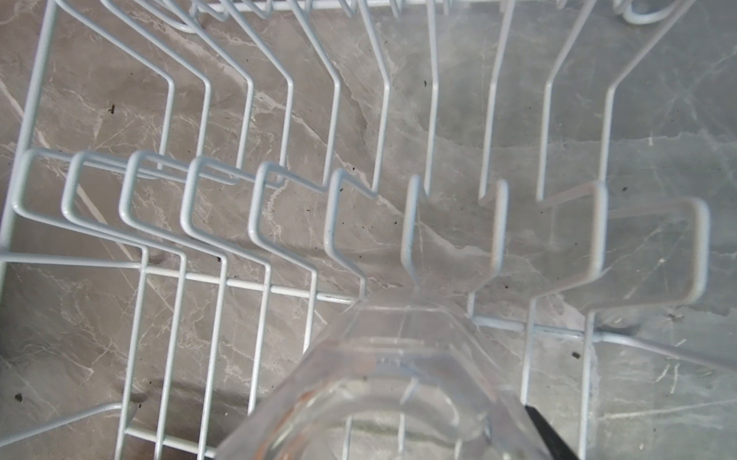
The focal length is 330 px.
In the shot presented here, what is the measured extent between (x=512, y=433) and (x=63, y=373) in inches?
11.23

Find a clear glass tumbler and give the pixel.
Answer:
(382,435)

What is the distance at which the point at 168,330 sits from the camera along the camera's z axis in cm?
21.5

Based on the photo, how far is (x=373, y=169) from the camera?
0.623 ft

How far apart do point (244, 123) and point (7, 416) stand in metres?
0.246

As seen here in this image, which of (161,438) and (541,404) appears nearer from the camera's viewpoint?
(541,404)

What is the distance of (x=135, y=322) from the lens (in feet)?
0.655

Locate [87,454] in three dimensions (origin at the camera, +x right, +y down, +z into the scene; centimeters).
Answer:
(-17.6, 13.3, 22.1)

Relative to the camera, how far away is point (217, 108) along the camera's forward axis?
0.727 feet

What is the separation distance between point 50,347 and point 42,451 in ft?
0.204

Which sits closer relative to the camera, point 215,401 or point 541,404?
point 541,404

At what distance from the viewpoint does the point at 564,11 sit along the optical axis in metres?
0.171

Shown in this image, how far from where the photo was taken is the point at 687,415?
0.139 metres

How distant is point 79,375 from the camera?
0.228m

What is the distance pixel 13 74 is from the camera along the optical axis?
10.66 inches

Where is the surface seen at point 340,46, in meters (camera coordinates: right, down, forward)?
(-0.016, -0.104, 0.203)

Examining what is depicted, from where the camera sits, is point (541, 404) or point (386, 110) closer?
point (541, 404)
